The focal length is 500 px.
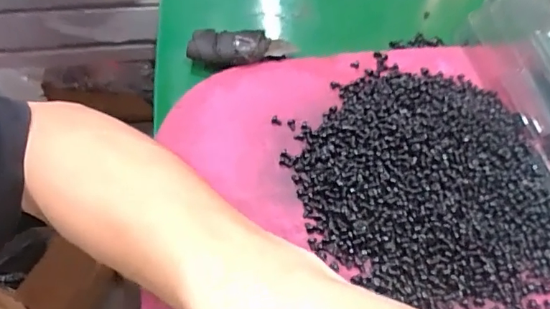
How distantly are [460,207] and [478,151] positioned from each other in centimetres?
3.6

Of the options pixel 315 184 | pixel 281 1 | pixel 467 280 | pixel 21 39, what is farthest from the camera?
pixel 21 39

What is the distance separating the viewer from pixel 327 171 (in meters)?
0.28

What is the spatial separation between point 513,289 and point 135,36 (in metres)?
0.35

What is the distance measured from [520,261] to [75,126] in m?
0.25

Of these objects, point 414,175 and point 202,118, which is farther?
point 202,118

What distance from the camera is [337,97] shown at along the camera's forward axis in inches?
12.49

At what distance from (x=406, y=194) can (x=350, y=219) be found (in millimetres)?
33

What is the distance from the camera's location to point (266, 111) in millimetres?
307

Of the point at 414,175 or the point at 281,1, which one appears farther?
the point at 281,1

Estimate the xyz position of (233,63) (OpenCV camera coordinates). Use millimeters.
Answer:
(-27, -60, 335)

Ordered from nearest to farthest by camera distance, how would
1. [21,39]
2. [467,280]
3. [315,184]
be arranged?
1. [467,280]
2. [315,184]
3. [21,39]

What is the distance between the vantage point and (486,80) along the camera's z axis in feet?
1.08

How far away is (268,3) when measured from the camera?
379 mm

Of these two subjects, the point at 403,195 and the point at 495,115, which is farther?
the point at 495,115

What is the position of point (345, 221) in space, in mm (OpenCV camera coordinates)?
(37, 35, 261)

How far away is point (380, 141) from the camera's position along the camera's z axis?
0.28 m

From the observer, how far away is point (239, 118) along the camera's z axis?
30.3 cm

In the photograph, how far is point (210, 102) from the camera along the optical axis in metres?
0.31

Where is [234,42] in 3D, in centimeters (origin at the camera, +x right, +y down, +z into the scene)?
(-2.7, -7.3, 33.0)

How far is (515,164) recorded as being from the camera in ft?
0.92

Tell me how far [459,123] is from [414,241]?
0.07 metres

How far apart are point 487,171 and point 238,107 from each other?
147mm
